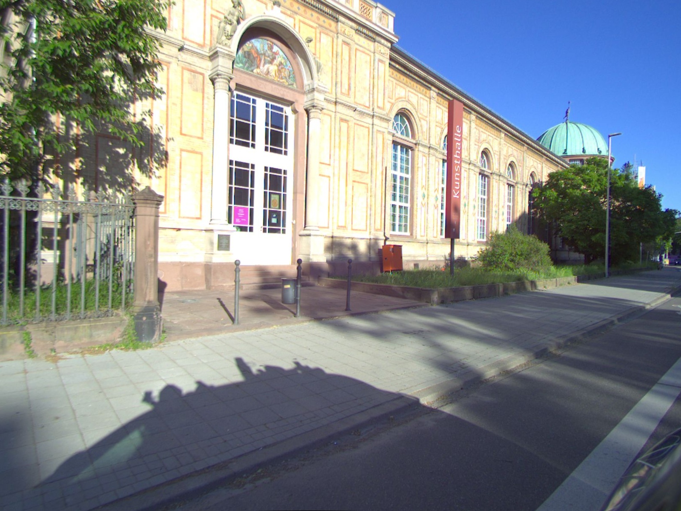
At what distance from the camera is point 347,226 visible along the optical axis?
1582 cm

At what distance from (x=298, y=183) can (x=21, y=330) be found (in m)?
10.2

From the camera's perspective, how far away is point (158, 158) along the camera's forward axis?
420 inches

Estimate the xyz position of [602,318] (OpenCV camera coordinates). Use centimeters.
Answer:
(578, 135, 985)

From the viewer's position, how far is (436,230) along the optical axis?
22.7m

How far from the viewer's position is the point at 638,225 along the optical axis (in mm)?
30706

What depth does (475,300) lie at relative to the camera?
11.8m

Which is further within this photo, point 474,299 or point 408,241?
point 408,241

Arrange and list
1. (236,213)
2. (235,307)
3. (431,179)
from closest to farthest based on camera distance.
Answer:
(235,307) < (236,213) < (431,179)

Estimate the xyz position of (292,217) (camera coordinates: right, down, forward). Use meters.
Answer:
(-1.65, -1.26, 14.34)

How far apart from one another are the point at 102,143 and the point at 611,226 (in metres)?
31.1

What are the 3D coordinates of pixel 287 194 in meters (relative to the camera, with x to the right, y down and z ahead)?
(-1.80, -1.98, 14.26)

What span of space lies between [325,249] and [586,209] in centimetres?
2401

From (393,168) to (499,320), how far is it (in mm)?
12327

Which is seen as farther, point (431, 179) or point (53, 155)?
point (431, 179)

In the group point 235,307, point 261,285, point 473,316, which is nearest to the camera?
point 235,307

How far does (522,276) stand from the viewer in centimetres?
1565

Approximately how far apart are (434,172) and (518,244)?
5.48m

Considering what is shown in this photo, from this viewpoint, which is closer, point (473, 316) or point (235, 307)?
point (235, 307)

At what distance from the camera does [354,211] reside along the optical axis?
16.2 metres

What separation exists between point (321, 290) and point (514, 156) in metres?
24.7

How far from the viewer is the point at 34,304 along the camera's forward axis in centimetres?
530

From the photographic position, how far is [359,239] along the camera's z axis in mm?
16383
